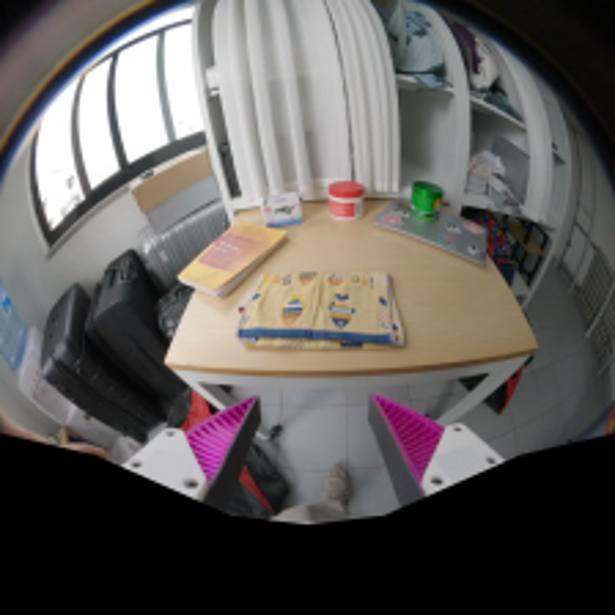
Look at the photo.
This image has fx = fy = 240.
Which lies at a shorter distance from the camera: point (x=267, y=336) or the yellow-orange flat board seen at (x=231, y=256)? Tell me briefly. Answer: Point (x=267, y=336), by the look of it.
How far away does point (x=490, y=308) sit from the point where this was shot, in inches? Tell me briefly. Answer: 14.5 inches, roughly.
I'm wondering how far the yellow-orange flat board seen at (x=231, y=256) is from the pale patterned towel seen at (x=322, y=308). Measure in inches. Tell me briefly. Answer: 10.1 inches
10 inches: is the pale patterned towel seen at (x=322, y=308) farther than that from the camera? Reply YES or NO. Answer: YES
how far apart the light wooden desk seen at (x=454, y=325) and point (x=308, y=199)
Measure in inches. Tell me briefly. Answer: About 22.4 inches.
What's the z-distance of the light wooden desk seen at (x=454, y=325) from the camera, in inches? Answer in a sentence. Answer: The light wooden desk seen at (x=454, y=325) sits about 14.1 inches away.
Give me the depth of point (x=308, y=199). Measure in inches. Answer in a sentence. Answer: It's 27.9 inches away.
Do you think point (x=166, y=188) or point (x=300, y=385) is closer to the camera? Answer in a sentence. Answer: The closer one is point (x=300, y=385).
